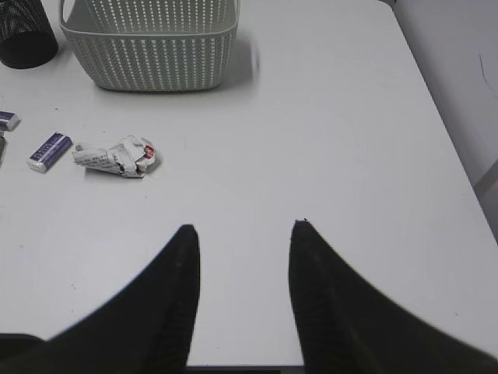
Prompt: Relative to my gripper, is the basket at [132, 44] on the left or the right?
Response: Left

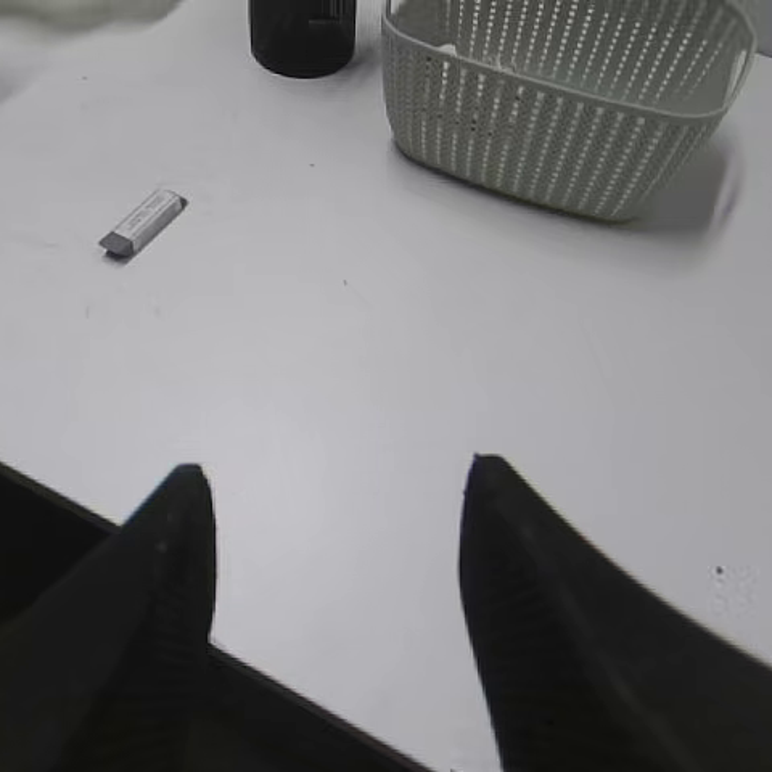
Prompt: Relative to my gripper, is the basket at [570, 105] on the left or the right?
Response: Right

